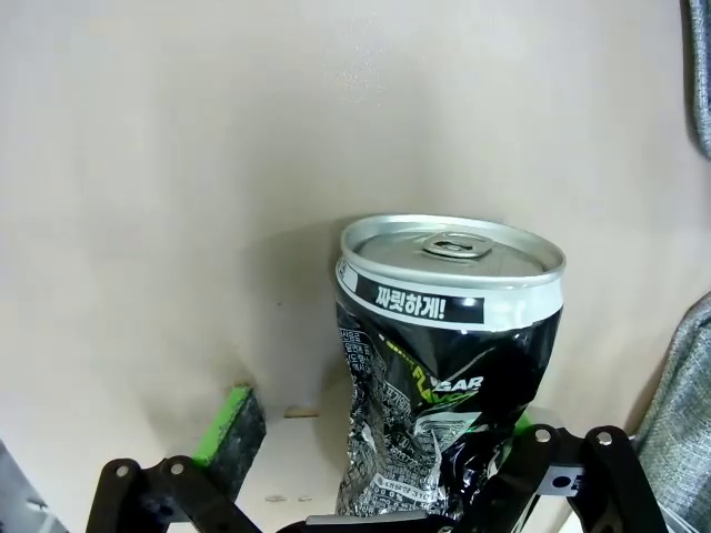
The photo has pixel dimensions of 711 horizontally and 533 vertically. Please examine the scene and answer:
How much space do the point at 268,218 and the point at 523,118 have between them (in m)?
0.08

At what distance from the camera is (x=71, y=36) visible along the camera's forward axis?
0.280 ft

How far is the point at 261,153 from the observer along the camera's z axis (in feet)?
0.35

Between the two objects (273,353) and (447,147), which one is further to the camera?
(273,353)

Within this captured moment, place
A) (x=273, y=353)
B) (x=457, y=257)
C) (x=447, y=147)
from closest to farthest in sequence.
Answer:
(x=457, y=257) < (x=447, y=147) < (x=273, y=353)

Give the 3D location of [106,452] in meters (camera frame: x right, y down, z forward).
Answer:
(-0.117, 0.084, 0.149)

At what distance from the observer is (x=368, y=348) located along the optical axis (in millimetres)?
92

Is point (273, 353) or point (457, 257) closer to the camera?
point (457, 257)

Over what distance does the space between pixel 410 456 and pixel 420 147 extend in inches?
3.34

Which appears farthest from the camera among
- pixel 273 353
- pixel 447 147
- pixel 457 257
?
pixel 273 353

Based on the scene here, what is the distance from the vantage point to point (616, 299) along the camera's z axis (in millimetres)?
135

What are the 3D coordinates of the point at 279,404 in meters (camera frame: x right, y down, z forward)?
(-0.028, 0.049, 0.141)

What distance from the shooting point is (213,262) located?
11.8 centimetres

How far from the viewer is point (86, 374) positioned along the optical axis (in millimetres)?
132

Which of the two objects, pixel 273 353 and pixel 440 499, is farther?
pixel 273 353

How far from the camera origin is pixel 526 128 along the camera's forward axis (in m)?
0.11

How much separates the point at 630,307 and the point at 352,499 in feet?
0.43

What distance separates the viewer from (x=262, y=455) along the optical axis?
152 mm

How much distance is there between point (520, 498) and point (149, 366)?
126mm

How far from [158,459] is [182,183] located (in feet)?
0.40

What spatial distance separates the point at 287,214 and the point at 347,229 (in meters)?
0.02

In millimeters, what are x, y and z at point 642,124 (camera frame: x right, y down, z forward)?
(100, -52, 109)

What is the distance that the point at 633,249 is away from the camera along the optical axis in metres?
0.13
